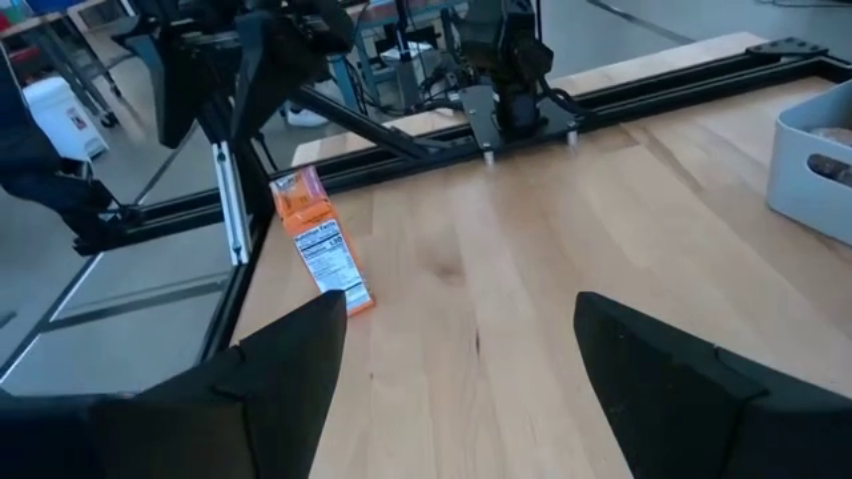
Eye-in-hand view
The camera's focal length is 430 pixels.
Relative to my fingers, the grey bin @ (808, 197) is on my right.
In camera coordinates, the grey bin has a depth of 35 centimetres.
The horizontal offset in the image from the tool tip to the orange box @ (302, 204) is 10 centimetres to the left.
Looking through the camera, the orange box is about 33 centimetres away.
